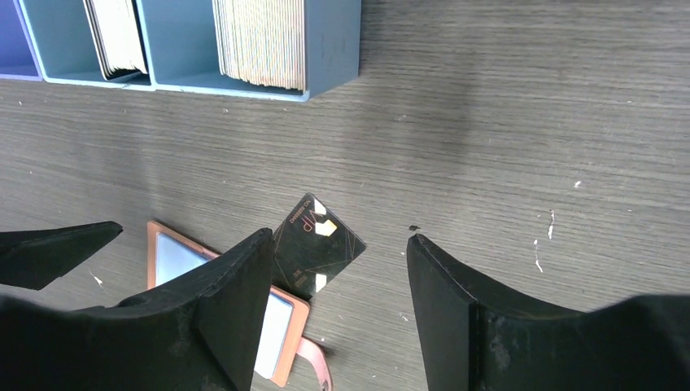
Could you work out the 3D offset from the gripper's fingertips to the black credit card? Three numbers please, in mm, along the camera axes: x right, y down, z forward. (-16, 18, 98)
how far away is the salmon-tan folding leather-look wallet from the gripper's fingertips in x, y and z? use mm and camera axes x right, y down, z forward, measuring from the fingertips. (-139, 32, 145)
